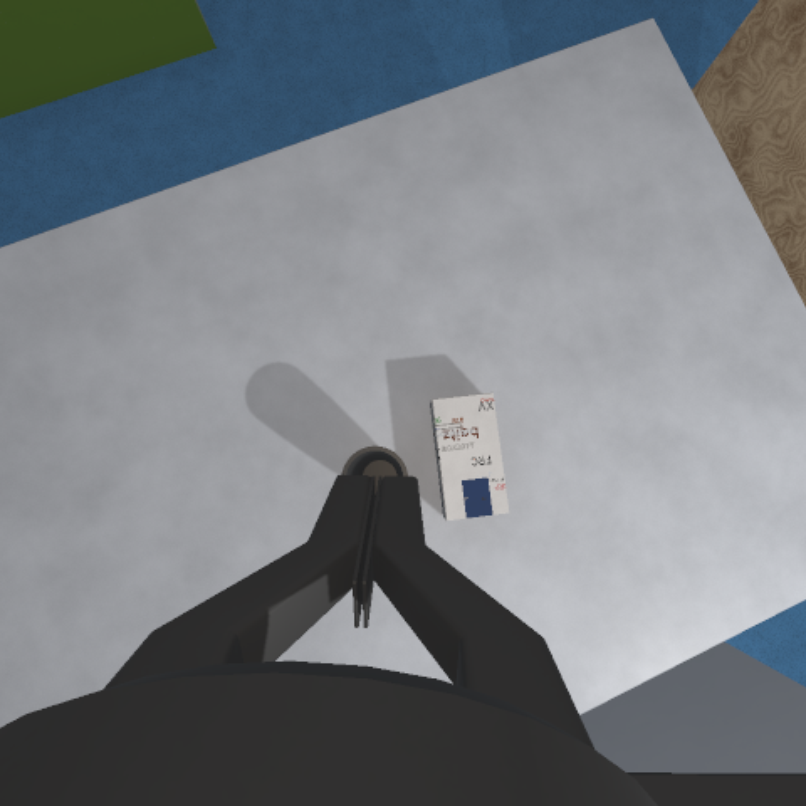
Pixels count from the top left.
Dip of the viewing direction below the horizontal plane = 83°
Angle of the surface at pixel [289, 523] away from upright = 90°
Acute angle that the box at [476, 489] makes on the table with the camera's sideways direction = 84°
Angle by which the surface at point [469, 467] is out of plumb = 90°
